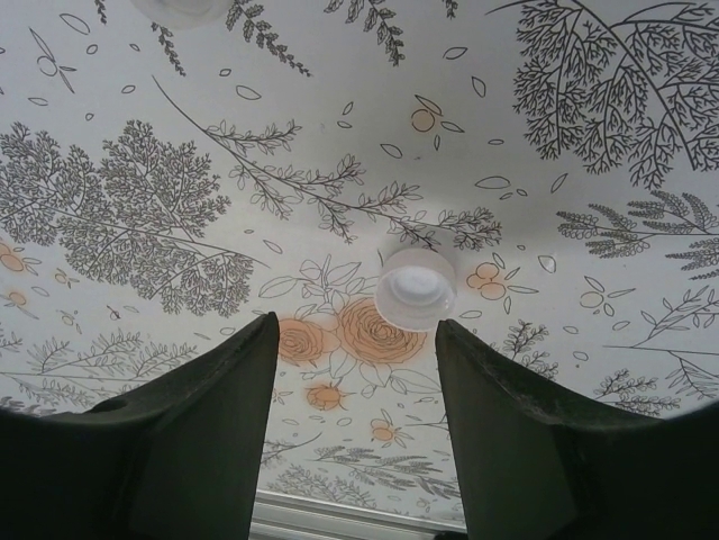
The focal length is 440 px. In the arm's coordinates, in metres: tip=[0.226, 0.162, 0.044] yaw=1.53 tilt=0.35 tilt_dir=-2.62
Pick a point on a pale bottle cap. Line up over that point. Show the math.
Pale bottle cap: pixel (416, 288)
Where the gripper would land: (374, 270)
Offset right in the picture ≈ 0.018 m
Offset up in the picture ≈ -0.001 m
Picture right, in the arm's axes = (cos(yaw), sin(yaw)) = (cos(1.53), sin(1.53)) = (0.041, 0.999)
Picture up, in the arm's axes = (-sin(yaw), cos(yaw)) = (-0.999, 0.041)
Move = offset right × picture right + offset up × picture up = 0.018 × (0.041, 0.999) + (-0.001) × (-0.999, 0.041) = (0.002, 0.018) m
Target = tip + move = (0.226, 0.162) + (0.002, 0.018) = (0.228, 0.180) m
Distance to move = √(0.002² + 0.018²) = 0.018 m
Lined up before moving (within 0.02 m)? 0.018 < 0.02, so yes
